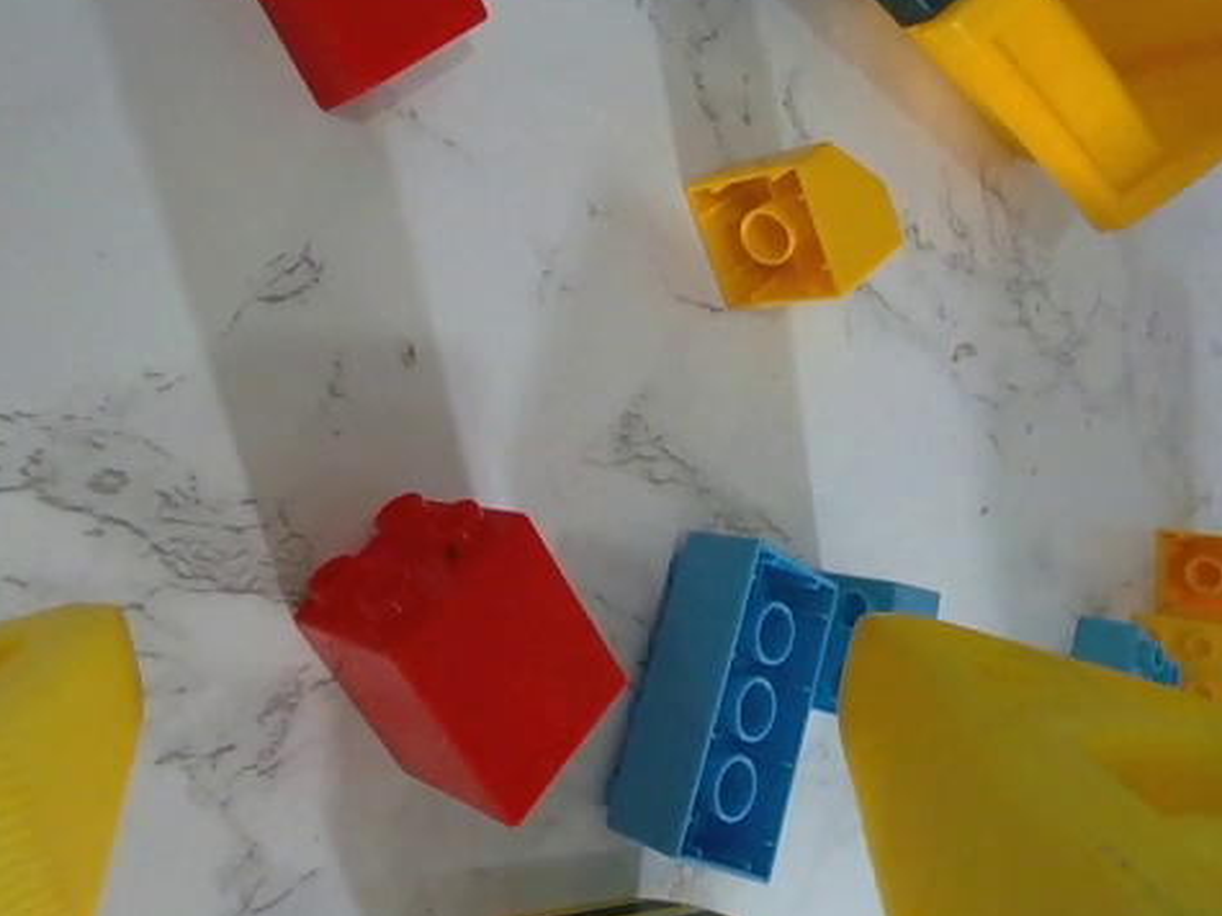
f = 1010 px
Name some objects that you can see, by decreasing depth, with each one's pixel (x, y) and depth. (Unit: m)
- blue toy brick: [1120, 647], 0.335 m
- yellow toy brick: [811, 222], 0.215 m
- blue toy brick: [716, 732], 0.206 m
- red toy brick: [456, 634], 0.151 m

